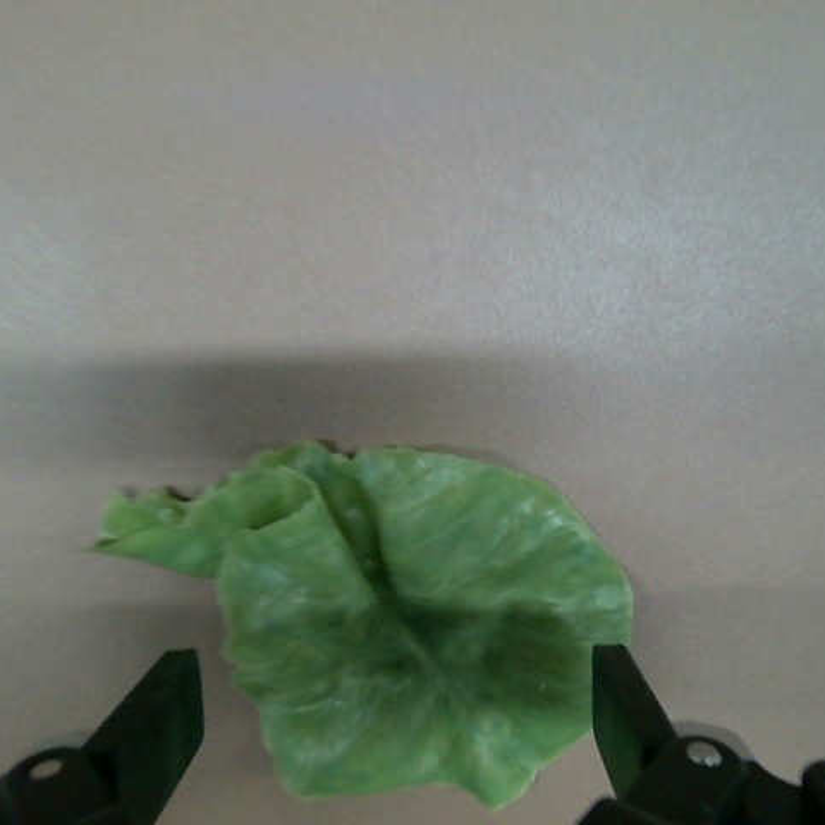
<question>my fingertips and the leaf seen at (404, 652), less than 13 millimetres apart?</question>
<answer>No.</answer>
